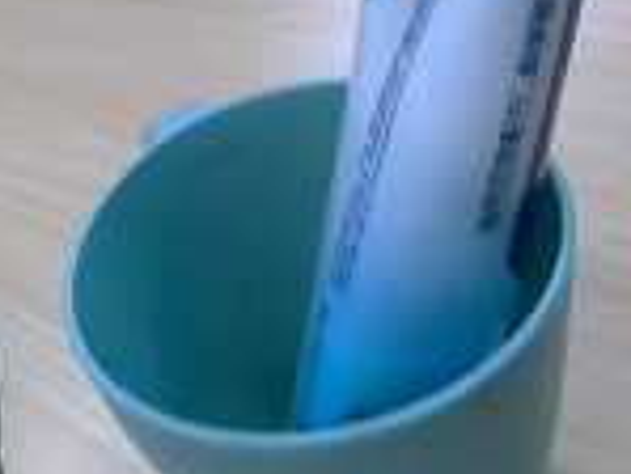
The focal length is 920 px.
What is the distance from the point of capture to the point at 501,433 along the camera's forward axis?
0.140 m

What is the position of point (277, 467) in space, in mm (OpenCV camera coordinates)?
(-6, 34, 132)

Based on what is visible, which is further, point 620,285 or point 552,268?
point 620,285

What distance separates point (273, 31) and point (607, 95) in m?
0.145

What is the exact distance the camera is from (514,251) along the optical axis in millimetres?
151

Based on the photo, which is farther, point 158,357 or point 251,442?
point 158,357

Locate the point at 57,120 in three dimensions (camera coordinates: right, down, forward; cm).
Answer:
(-10.9, -4.9, 38.6)

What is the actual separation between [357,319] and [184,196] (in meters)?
0.052

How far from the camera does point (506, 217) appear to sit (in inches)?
5.75

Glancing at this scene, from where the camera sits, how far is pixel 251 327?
0.214 m

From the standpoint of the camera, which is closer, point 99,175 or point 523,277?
point 523,277

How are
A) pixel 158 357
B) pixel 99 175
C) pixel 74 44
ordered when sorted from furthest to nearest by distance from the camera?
pixel 74 44, pixel 99 175, pixel 158 357

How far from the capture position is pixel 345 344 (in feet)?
0.526

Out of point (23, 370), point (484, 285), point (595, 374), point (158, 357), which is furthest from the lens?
point (23, 370)

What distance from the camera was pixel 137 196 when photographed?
0.180 meters

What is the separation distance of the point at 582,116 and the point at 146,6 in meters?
0.219

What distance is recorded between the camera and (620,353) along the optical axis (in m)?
0.250

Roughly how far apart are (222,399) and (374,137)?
0.090 m

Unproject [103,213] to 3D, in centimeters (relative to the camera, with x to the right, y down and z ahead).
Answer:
(-4.0, -0.4, 17.0)

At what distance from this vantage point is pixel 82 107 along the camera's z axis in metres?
0.389

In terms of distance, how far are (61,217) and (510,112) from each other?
235 millimetres

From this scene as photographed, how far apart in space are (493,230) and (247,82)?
0.246 metres

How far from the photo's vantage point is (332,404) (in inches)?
6.52
